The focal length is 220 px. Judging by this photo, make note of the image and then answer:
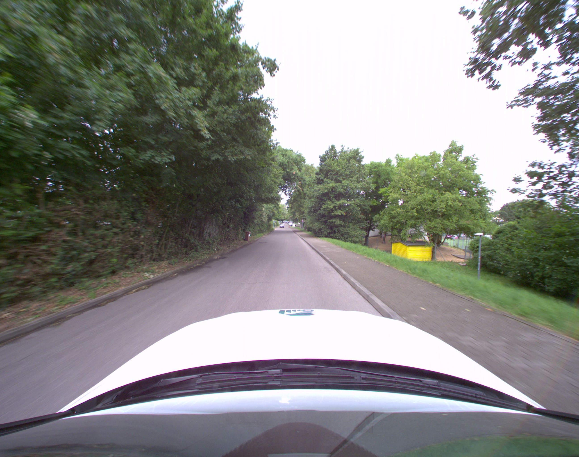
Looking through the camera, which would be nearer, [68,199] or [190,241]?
[68,199]

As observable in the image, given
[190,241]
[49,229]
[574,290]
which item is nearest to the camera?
[49,229]

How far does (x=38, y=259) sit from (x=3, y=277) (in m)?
0.74

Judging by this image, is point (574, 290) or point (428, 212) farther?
point (428, 212)

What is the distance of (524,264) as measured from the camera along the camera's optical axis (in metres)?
14.8

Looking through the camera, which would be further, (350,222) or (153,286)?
(350,222)

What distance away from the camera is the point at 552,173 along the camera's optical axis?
717 centimetres

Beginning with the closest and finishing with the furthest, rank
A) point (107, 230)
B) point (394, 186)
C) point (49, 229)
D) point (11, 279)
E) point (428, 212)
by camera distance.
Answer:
point (11, 279) < point (49, 229) < point (107, 230) < point (428, 212) < point (394, 186)

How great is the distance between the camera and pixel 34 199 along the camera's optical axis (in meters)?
4.39

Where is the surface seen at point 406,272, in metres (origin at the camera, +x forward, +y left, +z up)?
(6.74, -3.53, -1.40)

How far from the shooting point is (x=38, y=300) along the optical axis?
13.1 ft

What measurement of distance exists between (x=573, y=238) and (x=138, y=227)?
21.3 m

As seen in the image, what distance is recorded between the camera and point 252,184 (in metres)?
11.5

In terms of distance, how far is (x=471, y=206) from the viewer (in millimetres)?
26391

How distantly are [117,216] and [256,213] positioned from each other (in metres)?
18.5

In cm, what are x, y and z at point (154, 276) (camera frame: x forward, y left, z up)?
(630, 405, -142)

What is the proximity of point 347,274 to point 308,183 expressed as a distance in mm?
40724

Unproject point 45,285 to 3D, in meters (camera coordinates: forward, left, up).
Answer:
(4.35, 4.98, -1.16)

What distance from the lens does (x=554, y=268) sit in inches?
560

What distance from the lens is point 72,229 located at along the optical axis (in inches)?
185

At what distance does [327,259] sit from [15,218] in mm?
8899

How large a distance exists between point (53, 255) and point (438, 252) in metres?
35.9

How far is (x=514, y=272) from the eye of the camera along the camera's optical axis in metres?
16.3
